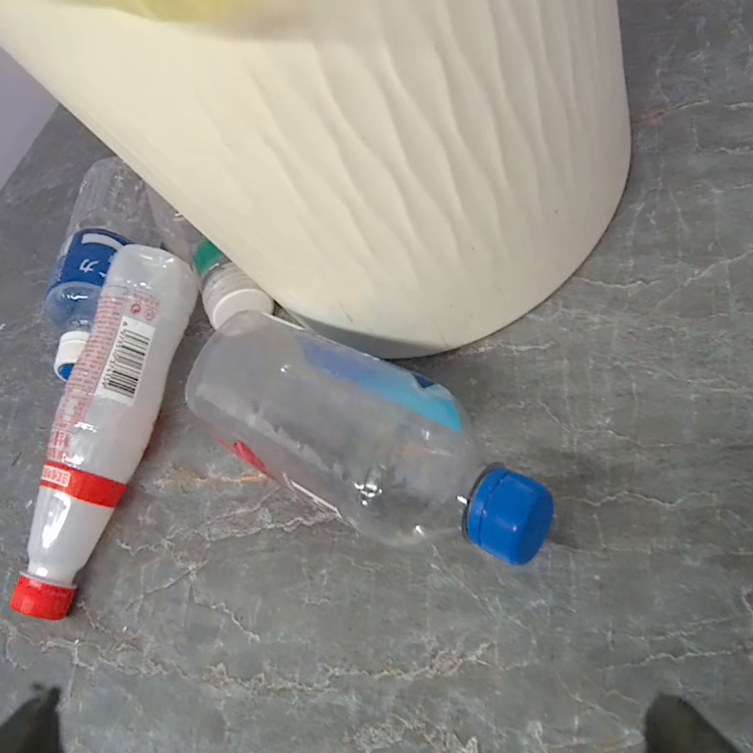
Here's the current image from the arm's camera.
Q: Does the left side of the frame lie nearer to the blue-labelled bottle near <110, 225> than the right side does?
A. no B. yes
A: B
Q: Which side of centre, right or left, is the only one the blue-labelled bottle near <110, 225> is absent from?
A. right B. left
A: A
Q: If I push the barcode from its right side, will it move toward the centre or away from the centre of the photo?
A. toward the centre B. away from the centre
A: B
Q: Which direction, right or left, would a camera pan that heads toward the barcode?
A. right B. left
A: B
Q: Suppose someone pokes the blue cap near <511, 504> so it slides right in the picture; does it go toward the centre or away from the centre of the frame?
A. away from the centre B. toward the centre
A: A
